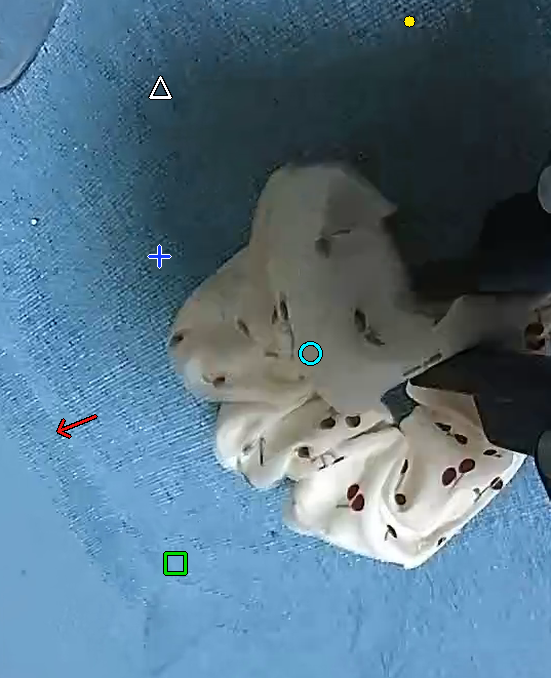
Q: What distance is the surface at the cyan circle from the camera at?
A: 4.5 inches
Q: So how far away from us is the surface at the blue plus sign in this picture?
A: 6.6 inches
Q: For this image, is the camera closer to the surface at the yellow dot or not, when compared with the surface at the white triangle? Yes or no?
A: yes
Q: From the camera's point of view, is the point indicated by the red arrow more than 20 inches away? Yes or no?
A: no
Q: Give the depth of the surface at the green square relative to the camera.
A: 8.6 inches
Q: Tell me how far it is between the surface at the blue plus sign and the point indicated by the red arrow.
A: 3.3 inches
